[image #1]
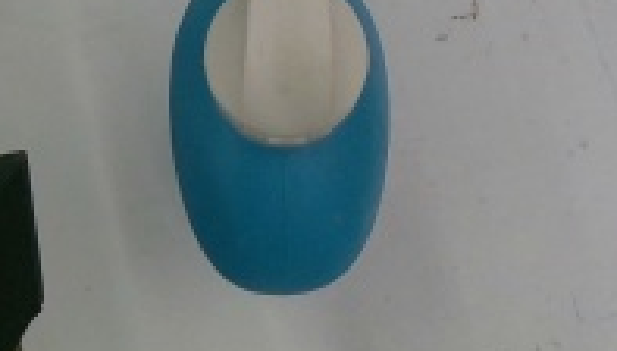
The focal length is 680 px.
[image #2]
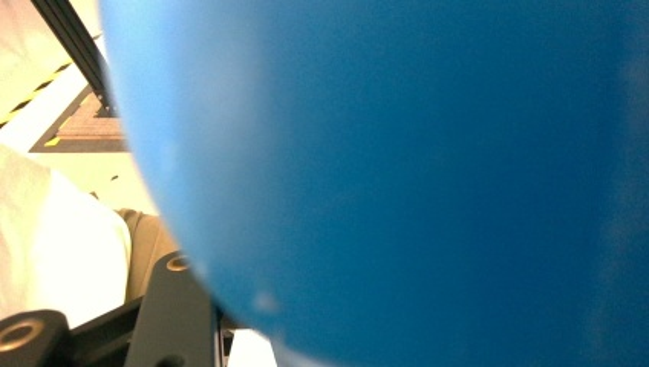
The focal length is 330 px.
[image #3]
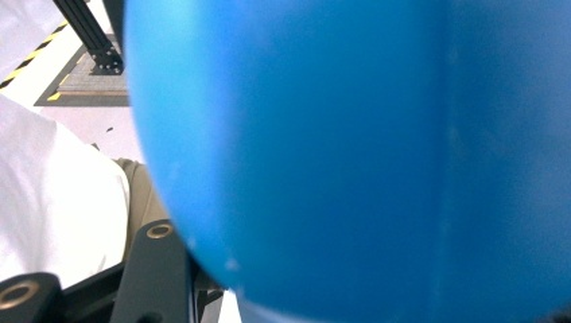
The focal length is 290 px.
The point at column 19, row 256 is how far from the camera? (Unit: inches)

10.9 inches

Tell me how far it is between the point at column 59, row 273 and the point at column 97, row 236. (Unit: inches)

2.1 inches

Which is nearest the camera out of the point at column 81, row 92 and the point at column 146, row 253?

the point at column 146, row 253

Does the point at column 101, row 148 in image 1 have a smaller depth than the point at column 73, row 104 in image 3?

yes

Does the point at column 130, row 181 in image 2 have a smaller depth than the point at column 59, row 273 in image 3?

no

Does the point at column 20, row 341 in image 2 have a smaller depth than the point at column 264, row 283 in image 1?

yes

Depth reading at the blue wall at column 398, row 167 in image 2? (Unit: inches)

2.0 inches

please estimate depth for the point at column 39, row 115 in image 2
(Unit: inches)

64.2 inches

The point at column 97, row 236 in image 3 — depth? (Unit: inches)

13.5 inches

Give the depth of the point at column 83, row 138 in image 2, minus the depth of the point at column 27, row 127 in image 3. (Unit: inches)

44.9 inches

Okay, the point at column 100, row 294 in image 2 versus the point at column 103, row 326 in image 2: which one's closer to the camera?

the point at column 103, row 326 in image 2

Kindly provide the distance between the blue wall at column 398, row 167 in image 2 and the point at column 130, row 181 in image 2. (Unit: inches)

58.2 inches

